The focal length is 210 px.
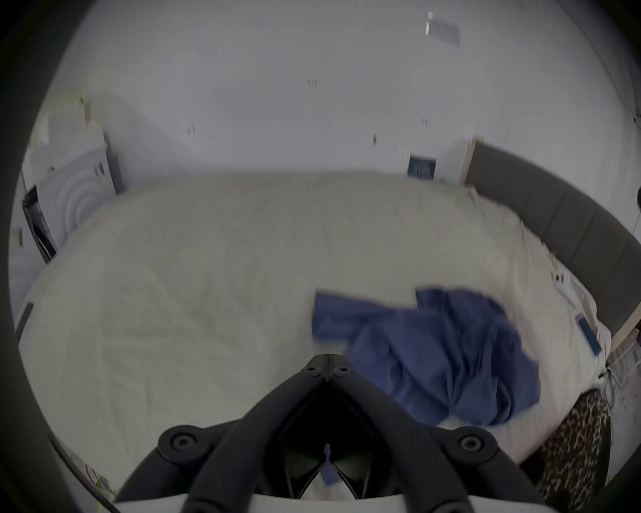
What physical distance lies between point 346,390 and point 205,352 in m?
0.26

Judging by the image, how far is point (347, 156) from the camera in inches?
40.44

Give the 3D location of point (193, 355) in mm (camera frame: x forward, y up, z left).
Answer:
(238, -136, 179)

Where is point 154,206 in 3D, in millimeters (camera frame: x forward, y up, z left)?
(614, 191, 619)

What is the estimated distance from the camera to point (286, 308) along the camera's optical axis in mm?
316

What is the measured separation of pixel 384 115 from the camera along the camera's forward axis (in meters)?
0.89

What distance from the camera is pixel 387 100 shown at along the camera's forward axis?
844mm

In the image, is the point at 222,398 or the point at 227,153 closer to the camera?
the point at 222,398

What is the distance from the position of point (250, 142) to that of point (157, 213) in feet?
2.01

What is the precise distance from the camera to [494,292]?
353mm

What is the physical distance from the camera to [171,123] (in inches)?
32.10

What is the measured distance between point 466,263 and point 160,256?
72.6 cm

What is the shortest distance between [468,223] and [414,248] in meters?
0.32

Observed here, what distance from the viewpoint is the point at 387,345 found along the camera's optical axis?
25.2 centimetres

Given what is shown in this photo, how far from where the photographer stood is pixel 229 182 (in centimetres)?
80.1

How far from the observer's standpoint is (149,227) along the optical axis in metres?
0.50

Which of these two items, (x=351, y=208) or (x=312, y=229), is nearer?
(x=312, y=229)

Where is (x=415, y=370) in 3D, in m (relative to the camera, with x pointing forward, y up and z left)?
(0.220, -0.143, -0.119)

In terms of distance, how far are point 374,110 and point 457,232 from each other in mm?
765

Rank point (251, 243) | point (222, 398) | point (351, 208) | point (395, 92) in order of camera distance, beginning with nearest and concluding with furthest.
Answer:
point (222, 398) → point (251, 243) → point (351, 208) → point (395, 92)

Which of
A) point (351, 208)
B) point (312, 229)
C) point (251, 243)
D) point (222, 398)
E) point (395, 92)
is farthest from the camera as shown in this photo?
point (395, 92)

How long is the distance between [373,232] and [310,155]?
0.72 meters

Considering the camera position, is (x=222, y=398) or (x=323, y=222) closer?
(x=222, y=398)
